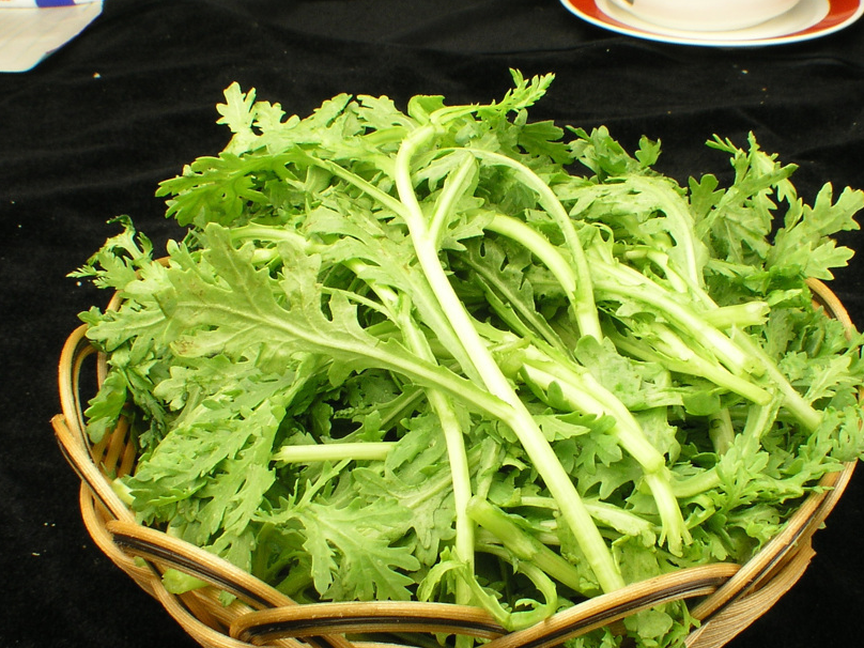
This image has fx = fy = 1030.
Q1. Compare the depth of the white vegetable stem at x=498, y=378 and the white plate with red rim at x=783, y=29. Which is farther?
A1. the white plate with red rim

Q2. Along the viewing direction, how far away is the green leafy vegetable at x=481, y=363? Roughly is fine.
A2. 27 cm

Q3. Say how far the green leafy vegetable at x=481, y=363 is from the white plate with red rim at x=783, y=29. Roughly is fine.
A3. 39 cm

